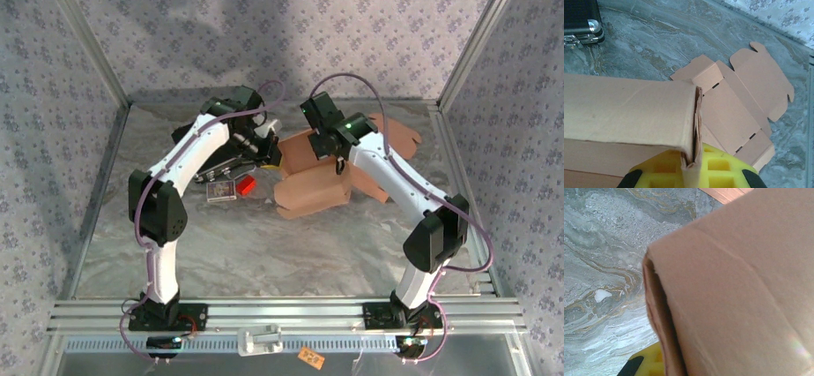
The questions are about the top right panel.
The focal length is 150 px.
- For alignment with the flat cardboard blank located at (739, 97), what lateral step should the arm take?
a: left by 4.7 inches
b: right by 4.7 inches
- b
- The flat cardboard blank located at (739, 97) is how far from the camera?
a: 14.1 inches
b: 9.4 inches
- a
